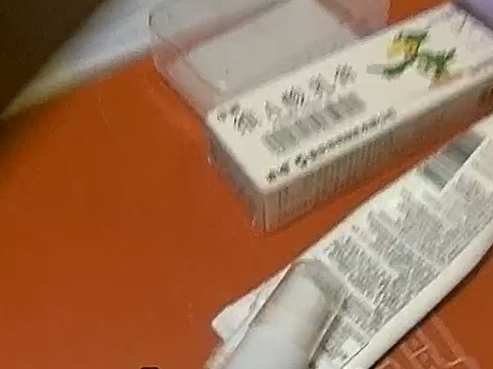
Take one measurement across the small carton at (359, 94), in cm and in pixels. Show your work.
Actual size: about 4.4 cm
Edge pixels: (336, 52), (394, 158)
Size in the image = sqrt((394 - 336)^2 + (158 - 52)^2) = 121 px
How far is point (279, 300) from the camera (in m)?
0.18
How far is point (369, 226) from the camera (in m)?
0.21
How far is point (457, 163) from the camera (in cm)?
20.9
